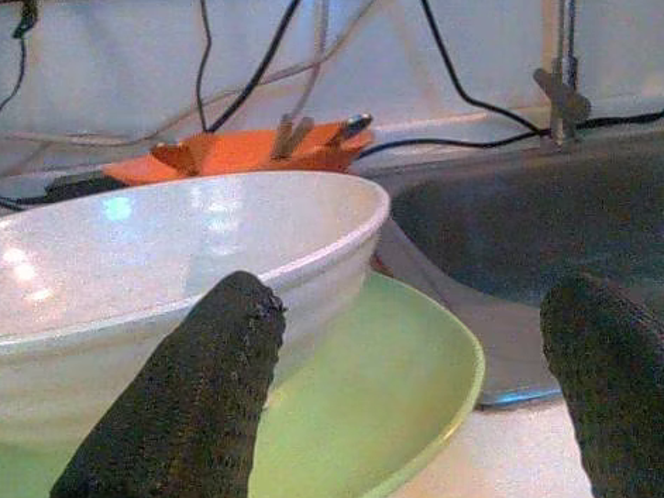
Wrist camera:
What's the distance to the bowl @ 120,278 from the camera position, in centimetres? 23 centimetres, roughly.
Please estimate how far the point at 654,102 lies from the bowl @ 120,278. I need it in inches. Around 25 inches.
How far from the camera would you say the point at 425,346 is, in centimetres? I'd estimate 22 centimetres.
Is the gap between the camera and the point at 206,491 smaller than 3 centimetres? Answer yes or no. No
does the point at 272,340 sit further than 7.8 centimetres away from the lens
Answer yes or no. Yes
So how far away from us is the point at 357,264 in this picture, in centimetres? 16 centimetres.
